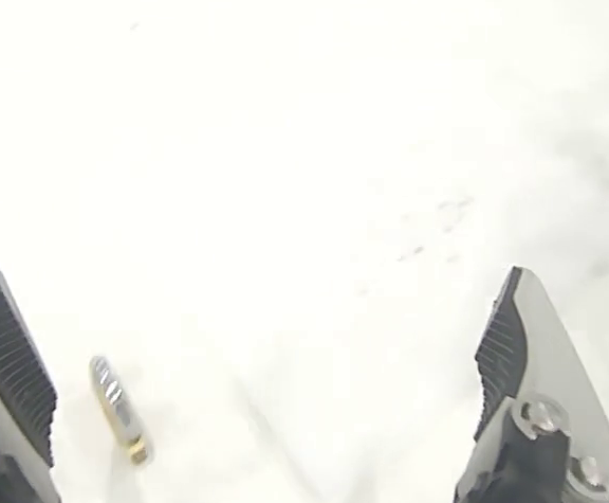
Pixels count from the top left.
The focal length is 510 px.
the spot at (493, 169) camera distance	37.8 cm
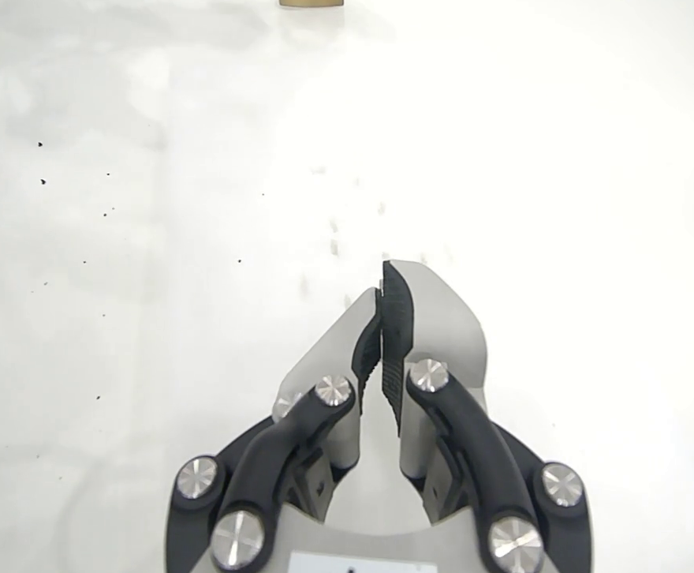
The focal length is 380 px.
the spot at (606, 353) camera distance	18.2 cm
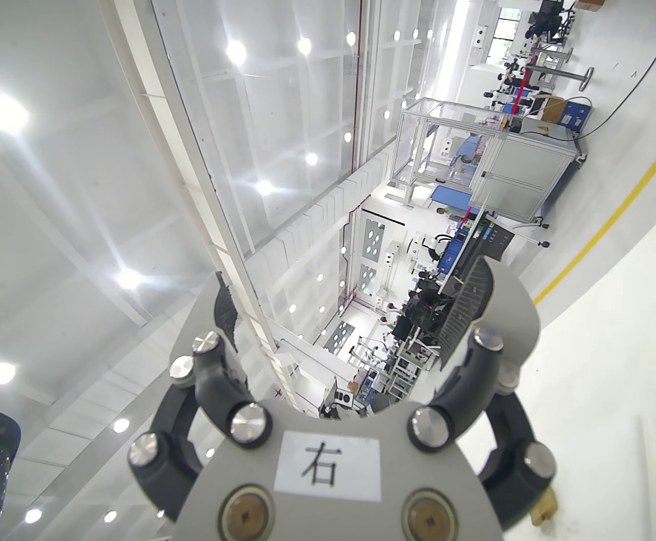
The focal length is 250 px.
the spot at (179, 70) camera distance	248.7 cm
